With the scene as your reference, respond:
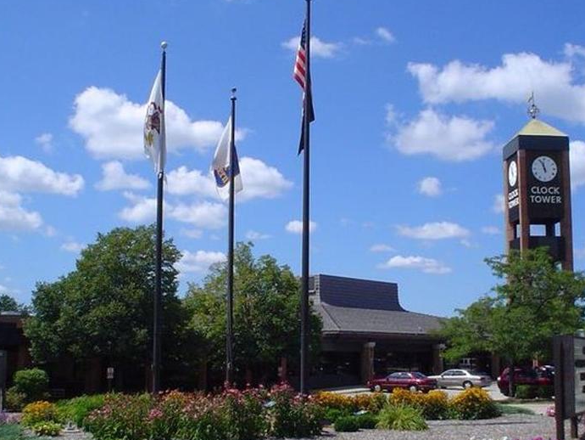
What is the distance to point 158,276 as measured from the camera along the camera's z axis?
22.3m

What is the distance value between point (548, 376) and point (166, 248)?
21.9 meters

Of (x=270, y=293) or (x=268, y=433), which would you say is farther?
(x=270, y=293)

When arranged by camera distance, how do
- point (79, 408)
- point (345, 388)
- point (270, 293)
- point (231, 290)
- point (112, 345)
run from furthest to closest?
point (345, 388) > point (270, 293) > point (112, 345) > point (231, 290) > point (79, 408)

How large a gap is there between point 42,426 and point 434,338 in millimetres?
50380

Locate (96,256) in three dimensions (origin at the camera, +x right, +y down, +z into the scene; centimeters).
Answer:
(-921, 173, 3906)

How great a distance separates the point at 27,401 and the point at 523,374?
26.6 metres

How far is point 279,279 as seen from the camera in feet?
156

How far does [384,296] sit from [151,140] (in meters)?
49.2

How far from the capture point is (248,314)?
1827 inches

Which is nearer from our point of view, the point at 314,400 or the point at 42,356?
the point at 314,400

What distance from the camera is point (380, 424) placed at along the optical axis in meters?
18.9

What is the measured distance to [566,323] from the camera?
130 ft

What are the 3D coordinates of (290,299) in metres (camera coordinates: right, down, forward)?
(-0.12, 4.49, 47.14)

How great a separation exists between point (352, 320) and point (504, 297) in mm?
20883

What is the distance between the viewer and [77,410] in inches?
765

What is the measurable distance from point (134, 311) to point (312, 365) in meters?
18.0

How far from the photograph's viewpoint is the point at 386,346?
208 feet

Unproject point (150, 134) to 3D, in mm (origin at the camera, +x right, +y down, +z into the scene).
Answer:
(-4054, -2430, 23845)

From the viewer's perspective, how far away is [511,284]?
137 feet

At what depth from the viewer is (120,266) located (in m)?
38.8

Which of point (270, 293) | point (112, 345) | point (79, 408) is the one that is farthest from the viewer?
point (270, 293)

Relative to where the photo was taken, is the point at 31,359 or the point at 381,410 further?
the point at 31,359
